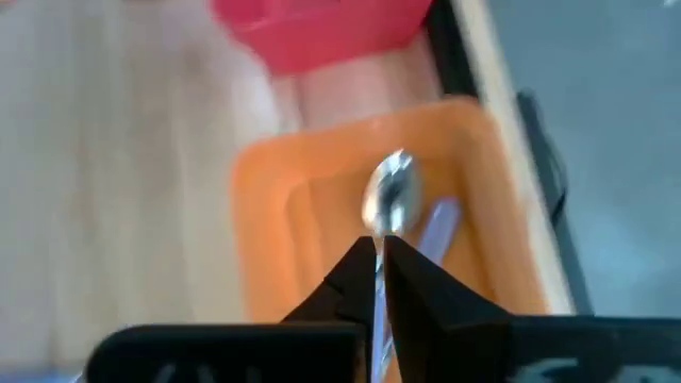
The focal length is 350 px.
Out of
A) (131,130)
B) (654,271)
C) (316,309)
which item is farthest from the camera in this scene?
(654,271)

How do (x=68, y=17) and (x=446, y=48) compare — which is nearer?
(x=446, y=48)

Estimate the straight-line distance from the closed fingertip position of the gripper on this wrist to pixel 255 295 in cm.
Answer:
8.2

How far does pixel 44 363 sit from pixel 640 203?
1034 mm

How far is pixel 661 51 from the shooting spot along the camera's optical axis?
82.7cm

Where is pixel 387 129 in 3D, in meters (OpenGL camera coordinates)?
(0.020, 0.031, -0.170)

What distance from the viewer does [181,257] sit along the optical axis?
22.5 centimetres

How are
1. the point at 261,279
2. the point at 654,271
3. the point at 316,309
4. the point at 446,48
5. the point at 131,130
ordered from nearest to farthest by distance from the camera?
the point at 316,309 < the point at 261,279 < the point at 446,48 < the point at 131,130 < the point at 654,271

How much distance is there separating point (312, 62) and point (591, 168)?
824 mm

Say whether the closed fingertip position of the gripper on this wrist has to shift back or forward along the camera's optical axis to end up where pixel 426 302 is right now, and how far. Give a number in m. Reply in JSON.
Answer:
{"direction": "back", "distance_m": 0.045}

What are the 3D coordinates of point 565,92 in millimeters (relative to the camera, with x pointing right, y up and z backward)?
(529, 242, -828)

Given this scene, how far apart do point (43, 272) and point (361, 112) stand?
0.786 ft

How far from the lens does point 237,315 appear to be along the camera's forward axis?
0.709 feet

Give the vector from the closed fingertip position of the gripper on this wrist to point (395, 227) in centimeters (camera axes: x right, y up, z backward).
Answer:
(1.8, -0.2, -9.3)

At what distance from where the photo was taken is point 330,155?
19.1 centimetres

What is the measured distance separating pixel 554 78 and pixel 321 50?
830mm

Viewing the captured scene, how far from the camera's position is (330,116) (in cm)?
23.1

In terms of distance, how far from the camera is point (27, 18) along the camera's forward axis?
0.262m

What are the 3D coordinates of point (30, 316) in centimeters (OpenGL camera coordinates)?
(-20.9, -8.2, -22.6)

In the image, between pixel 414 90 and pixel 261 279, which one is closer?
pixel 261 279

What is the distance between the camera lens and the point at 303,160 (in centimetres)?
18.7

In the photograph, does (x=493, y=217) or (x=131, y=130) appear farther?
(x=131, y=130)

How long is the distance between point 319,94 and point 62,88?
19.1cm

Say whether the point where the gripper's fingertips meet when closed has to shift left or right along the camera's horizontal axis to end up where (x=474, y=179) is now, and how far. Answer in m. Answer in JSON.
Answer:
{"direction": "right", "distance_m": 0.060}

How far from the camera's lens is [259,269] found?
174 millimetres

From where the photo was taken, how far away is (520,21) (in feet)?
2.803

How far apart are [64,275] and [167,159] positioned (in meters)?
0.103
